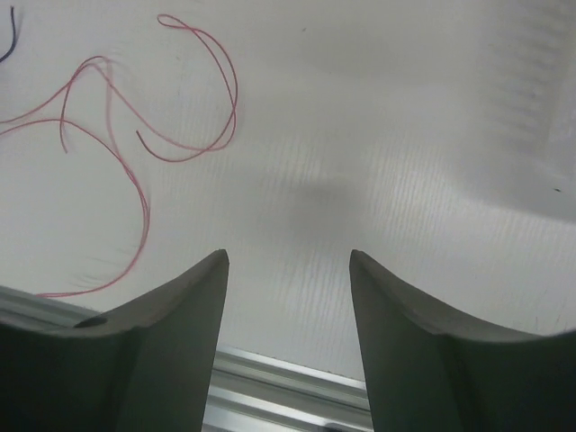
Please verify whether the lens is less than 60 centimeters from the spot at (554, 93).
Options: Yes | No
Yes
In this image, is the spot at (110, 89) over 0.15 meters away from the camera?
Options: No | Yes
Yes
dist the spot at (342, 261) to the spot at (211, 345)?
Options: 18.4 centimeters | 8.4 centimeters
18.4 centimeters
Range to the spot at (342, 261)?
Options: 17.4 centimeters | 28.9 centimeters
28.9 centimeters
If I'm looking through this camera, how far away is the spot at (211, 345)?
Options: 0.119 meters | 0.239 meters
0.119 meters
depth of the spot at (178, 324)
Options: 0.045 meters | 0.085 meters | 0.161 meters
0.085 meters
